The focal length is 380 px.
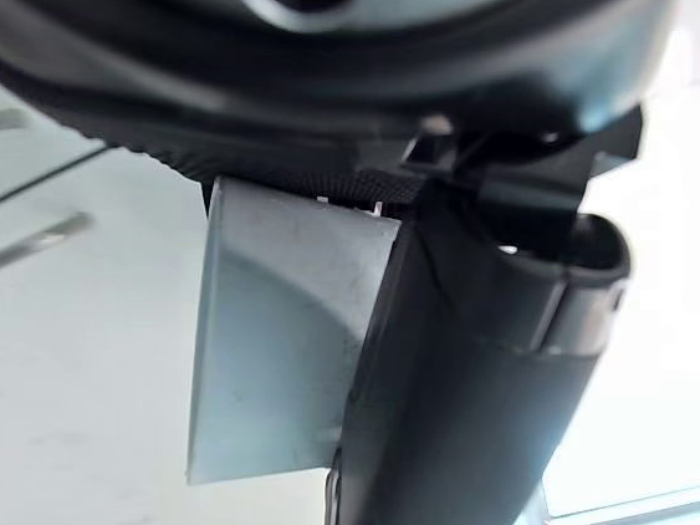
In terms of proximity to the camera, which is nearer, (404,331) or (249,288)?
(404,331)

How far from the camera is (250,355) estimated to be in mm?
95

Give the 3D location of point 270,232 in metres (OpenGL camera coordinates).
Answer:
(-0.020, 0.008, -0.098)

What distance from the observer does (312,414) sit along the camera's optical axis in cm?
9.8

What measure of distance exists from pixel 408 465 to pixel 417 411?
0.040 feet

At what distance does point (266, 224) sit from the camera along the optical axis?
9.7 cm

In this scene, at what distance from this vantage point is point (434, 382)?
0.063 meters

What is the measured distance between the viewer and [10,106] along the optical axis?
25.0 cm

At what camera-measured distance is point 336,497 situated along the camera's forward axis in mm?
92

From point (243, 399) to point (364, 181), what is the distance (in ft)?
0.204

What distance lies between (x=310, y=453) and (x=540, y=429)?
6.1cm

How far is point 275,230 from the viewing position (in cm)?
9.8

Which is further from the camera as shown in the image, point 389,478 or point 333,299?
point 333,299

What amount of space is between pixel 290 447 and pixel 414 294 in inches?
2.38

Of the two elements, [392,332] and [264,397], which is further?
[264,397]

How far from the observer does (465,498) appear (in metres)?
0.068

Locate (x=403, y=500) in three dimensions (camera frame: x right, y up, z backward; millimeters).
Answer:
(11, -47, -72)
